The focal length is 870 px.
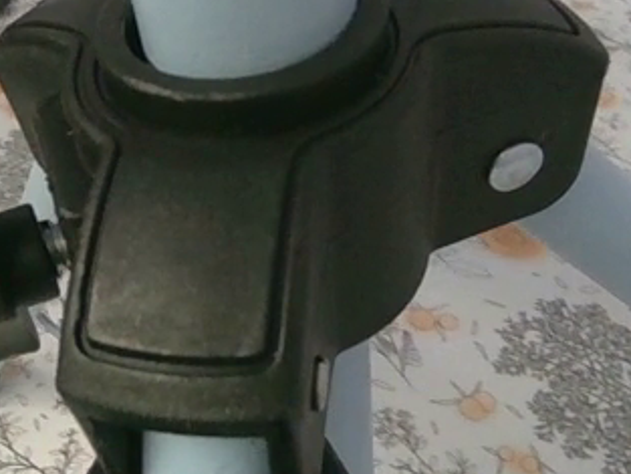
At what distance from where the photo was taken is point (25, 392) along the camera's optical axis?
36.9 cm

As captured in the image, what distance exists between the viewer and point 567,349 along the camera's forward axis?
381mm

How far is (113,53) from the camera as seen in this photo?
0.072 m

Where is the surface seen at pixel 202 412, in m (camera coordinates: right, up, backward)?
(-0.008, -0.012, -0.061)

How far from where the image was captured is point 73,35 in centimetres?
8.1

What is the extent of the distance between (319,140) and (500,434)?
303mm

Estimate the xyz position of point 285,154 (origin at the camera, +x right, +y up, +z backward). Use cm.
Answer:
(-0.3, 0.7, -6.9)

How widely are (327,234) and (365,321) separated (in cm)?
1.4

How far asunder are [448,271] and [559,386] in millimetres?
72

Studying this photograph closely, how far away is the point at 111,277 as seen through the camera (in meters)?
0.065

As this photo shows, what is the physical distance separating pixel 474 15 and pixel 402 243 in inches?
0.93

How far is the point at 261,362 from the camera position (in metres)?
0.062

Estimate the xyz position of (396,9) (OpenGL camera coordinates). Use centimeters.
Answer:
(0.7, 2.2, -8.2)

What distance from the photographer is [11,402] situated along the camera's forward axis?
14.42 inches

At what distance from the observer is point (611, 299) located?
0.398m

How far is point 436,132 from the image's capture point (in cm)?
8.9

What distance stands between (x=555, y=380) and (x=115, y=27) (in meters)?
0.326
